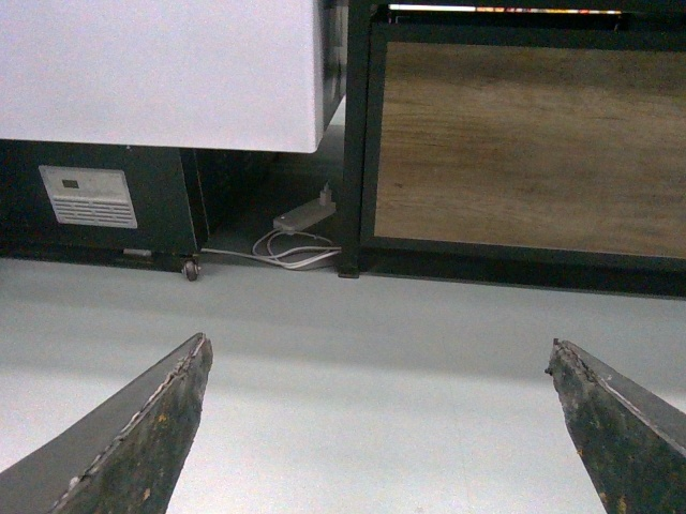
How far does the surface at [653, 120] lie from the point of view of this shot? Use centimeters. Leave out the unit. 77.8
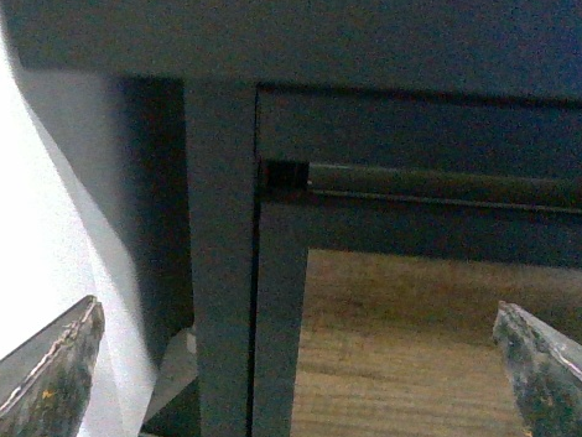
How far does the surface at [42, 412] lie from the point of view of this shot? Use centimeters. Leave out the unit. 7.5
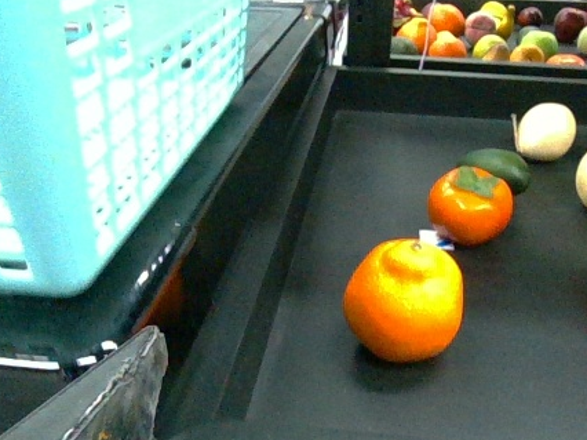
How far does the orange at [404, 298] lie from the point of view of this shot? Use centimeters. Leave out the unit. 41.1
